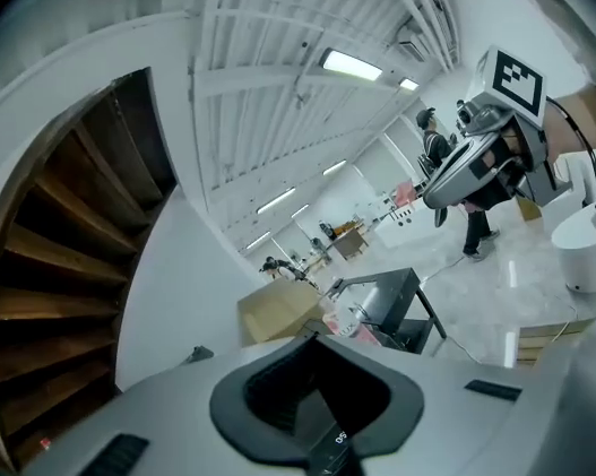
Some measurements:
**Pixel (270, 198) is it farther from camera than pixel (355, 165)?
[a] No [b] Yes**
a

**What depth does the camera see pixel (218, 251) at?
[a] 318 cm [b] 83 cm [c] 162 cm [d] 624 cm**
c

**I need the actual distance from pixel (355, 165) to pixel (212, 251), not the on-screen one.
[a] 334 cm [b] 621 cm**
b

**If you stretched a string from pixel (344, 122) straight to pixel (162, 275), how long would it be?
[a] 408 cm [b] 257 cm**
a

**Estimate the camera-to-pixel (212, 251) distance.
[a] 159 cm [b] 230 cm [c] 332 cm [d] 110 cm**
a

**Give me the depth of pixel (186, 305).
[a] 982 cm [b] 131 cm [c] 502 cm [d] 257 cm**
b

